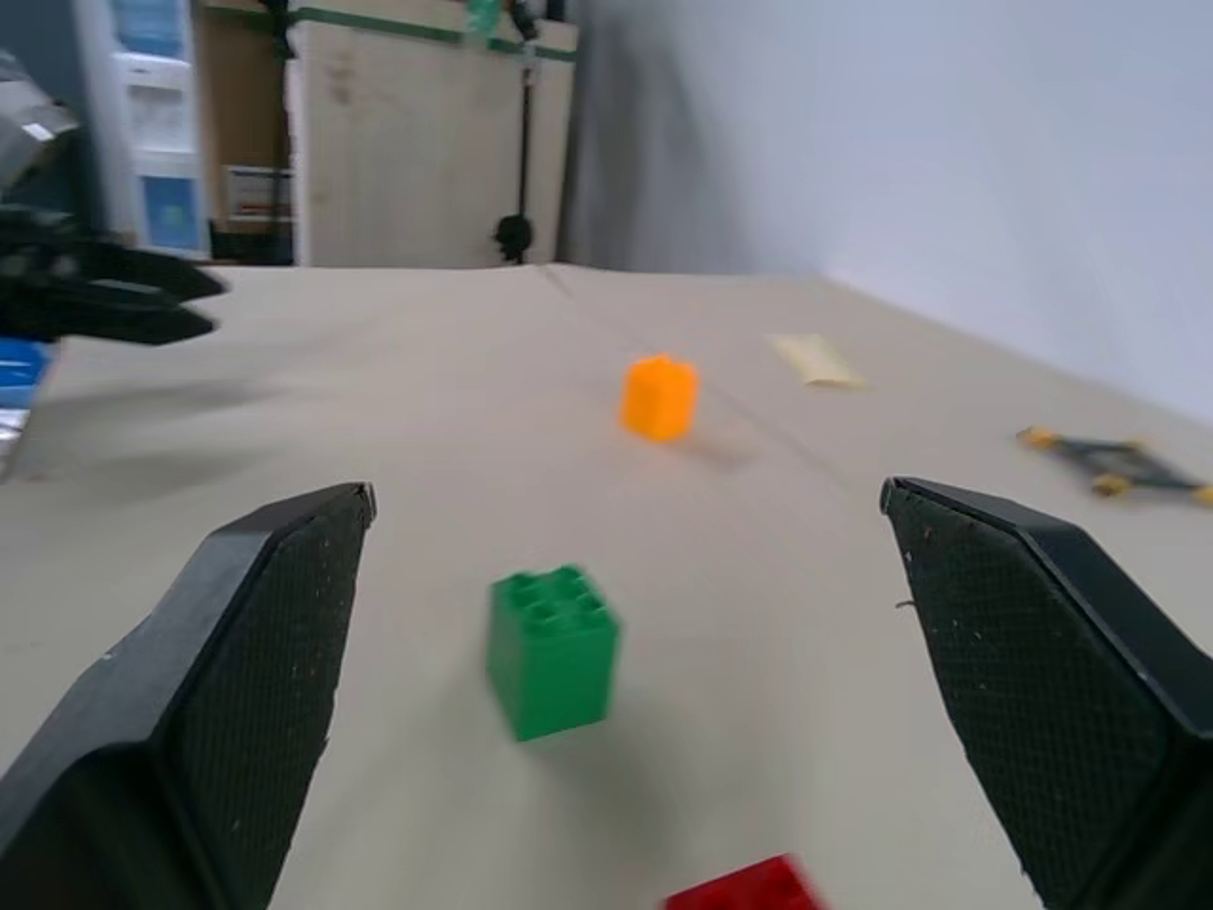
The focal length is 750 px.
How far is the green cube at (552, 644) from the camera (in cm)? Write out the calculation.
True size ≈ 5.0 cm
Endpoints: (533, 574), (575, 727)
Size in pixels = √((575 − 533)² + (727 − 574)²) = 159 px
Distance from the camera = focal length × true size ÷ size in pixels = 750 × 5.0 ÷ 159 = 23.6 cm
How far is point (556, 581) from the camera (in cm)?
23.6
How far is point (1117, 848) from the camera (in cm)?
6.1
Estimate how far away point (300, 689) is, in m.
0.077
